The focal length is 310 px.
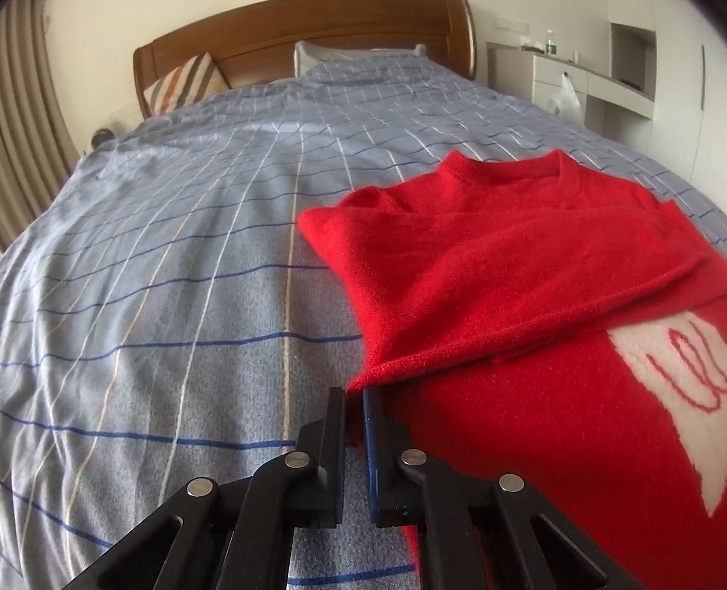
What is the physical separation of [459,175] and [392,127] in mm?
223

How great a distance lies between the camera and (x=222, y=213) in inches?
9.31

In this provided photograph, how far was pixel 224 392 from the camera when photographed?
0.378 ft

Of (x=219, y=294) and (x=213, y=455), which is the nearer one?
(x=213, y=455)

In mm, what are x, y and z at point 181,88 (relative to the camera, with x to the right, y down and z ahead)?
(-844, -1010, 1069)

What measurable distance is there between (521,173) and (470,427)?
0.26m

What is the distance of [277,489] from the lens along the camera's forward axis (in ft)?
0.20

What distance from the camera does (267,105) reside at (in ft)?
2.67

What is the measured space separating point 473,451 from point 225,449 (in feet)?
0.29

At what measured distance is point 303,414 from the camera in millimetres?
106

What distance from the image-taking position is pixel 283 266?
0.569 ft

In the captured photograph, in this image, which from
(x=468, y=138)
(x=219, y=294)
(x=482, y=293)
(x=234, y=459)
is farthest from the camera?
(x=468, y=138)

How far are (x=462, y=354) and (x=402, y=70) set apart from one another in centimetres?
131.4

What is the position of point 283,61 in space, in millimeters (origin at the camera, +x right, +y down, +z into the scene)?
(-353, -1103, 1140)

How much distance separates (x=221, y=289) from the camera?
6.42 inches

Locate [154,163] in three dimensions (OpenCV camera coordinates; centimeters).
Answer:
(-42.1, -27.9, 49.6)

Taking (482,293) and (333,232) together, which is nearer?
(482,293)

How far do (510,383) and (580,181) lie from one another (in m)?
0.26

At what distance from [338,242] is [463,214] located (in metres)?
0.09

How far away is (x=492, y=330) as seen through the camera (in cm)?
11.3

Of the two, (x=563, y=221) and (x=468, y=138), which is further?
(x=468, y=138)

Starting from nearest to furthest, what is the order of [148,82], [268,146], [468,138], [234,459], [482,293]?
[234,459], [482,293], [468,138], [268,146], [148,82]

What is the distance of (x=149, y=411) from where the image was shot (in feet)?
0.35
